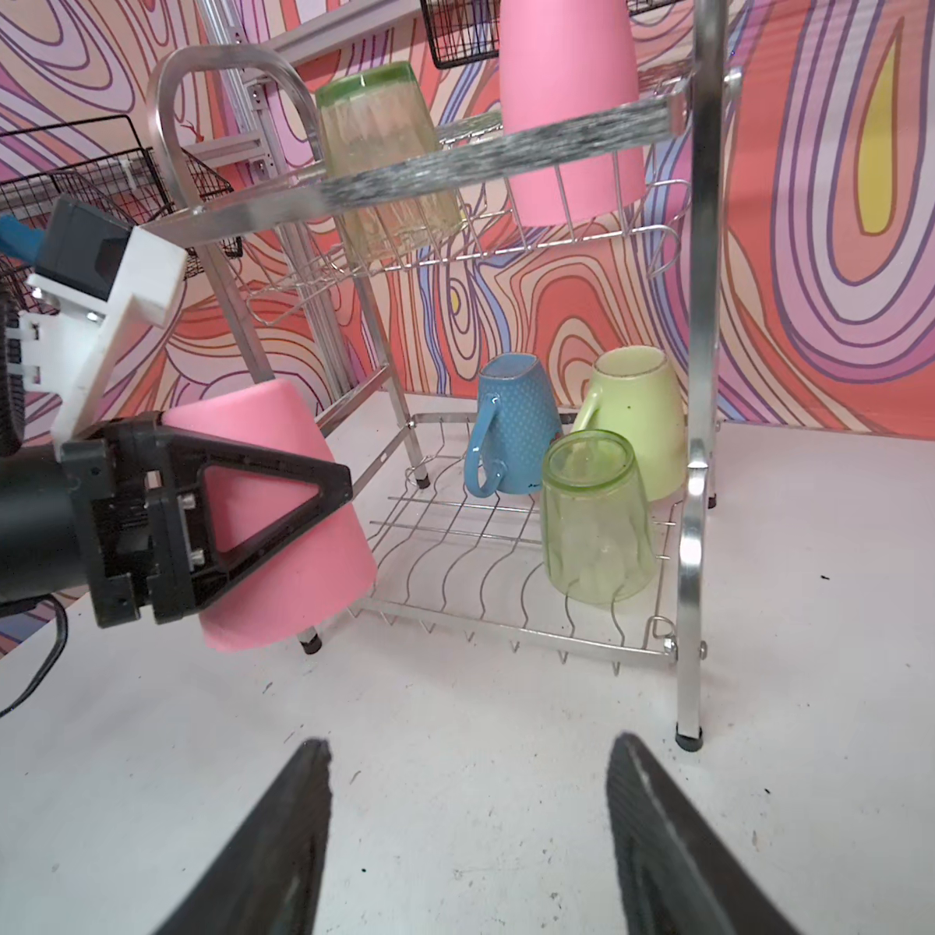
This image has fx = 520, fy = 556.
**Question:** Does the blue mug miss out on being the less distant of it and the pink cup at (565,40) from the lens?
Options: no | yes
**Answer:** yes

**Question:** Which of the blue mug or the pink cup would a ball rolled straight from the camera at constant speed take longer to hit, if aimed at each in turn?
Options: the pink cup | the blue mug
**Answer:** the blue mug

